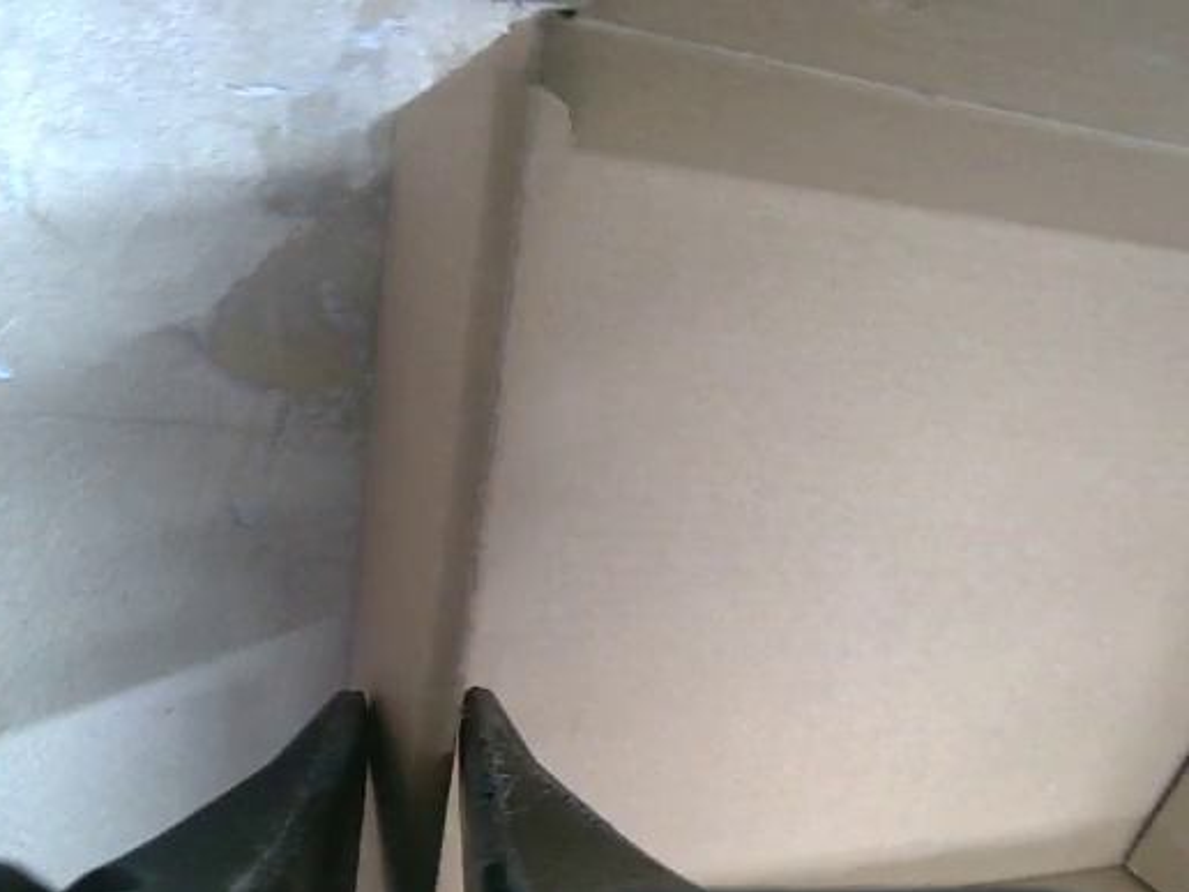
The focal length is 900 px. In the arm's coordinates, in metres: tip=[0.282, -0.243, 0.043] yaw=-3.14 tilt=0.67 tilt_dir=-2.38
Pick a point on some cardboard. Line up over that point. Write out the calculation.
Cardboard: at (812, 363)
Going straight down, the gripper lands at: (348, 646)
Offset right in the picture ≈ 0.093 m
Offset up in the picture ≈ 0.049 m
Picture right, in the arm's axes = (cos(yaw), sin(yaw)) = (cos(-3.14), sin(-3.14)) = (-1.000, -0.002)
Picture up, in the arm's axes = (-sin(yaw), cos(yaw)) = (0.002, -1.000)
Move = offset right × picture right + offset up × picture up = 0.093 × (-1.000, -0.002) + 0.049 × (0.002, -1.000) = (-0.093, -0.049) m
Goal = tip + move = (0.282, -0.243) + (-0.093, -0.049) = (0.189, -0.292) m
Length of the move = √((-0.093)² + (-0.049)²) = 0.105 m
Lined up before the move (within 0.02 m)? 0.105 ≥ 0.02, so no
